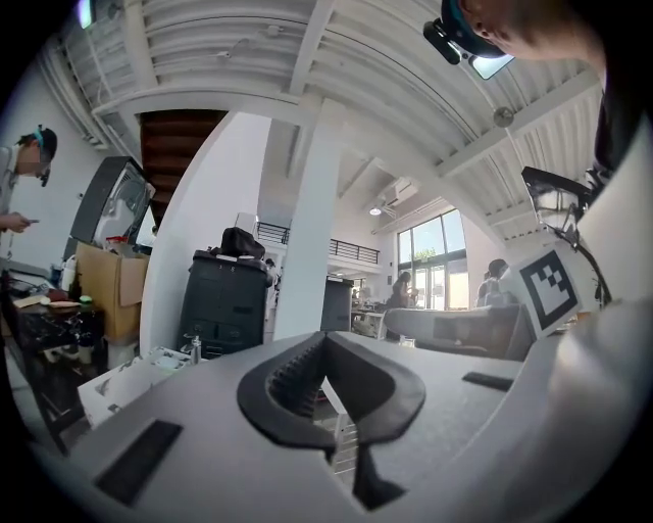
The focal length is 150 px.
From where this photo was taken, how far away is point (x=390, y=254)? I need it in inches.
about 260.6 inches

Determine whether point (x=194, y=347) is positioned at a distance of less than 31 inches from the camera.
yes

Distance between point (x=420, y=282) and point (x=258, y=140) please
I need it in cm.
about 681.5 centimeters

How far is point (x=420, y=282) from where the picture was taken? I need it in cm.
about 566.4 centimeters

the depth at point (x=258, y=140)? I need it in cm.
about 201.0 centimeters

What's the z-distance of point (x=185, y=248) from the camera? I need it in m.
about 0.915 meters

